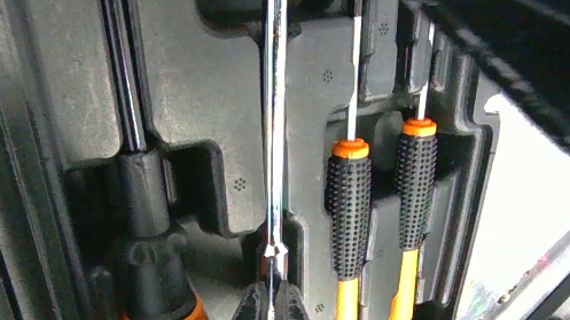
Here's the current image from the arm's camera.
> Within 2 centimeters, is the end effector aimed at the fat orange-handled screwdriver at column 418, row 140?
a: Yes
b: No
b
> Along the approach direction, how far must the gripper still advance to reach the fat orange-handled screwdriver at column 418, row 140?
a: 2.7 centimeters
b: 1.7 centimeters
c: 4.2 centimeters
c
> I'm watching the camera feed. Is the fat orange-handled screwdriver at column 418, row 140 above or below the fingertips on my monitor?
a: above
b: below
a
